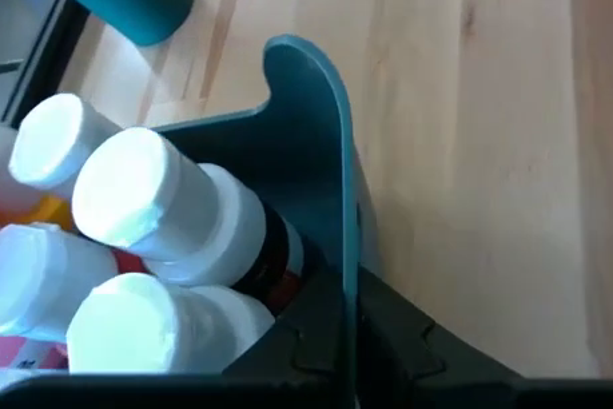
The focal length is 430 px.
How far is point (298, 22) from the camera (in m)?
0.239
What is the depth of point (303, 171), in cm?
16.7
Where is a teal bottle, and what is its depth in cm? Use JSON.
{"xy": [142, 2], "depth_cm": 25.5}
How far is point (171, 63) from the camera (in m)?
0.269
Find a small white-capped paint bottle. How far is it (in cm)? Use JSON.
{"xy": [151, 326], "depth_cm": 8.0}
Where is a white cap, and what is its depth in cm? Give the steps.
Position in the image: (127, 215)
Edges: (124, 247), (174, 147)
Size in pixels = sqrt((174 - 124)^2 + (247 - 147)^2) = 112 px
Real size ≈ 2.4 cm
Depth = focal length * real size / size in pixels = 430 * 2.4 / 112 = 9.2 cm
